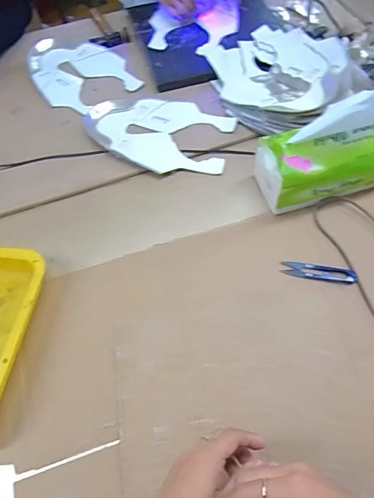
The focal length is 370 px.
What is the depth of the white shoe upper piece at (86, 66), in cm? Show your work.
Endpoints: (27, 57), (141, 87)
True span: about 24.9 cm
Apparent span = sqrt((141 - 27)^2 + (87 - 57)^2) = 118 px
Distance from the camera = focal length * true span / apparent span = 370 * 24.9 / 118 = 78.1 cm
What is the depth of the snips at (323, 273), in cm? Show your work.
Endpoints: (284, 268), (357, 278)
True span: about 10.5 cm
Apparent span = sqrt((357 - 284)^2 + (278 - 268)^2) = 74 px
Distance from the camera = focal length * true span / apparent span = 370 * 10.5 / 74 = 52.5 cm
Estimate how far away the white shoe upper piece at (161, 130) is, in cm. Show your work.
Endpoints: (84, 117), (234, 131)
True span: about 27.3 cm
Apparent span = sqrt((234 - 84)^2 + (131 - 117)^2) = 151 px
Distance from the camera = focal length * true span / apparent span = 370 * 27.3 / 151 = 66.9 cm
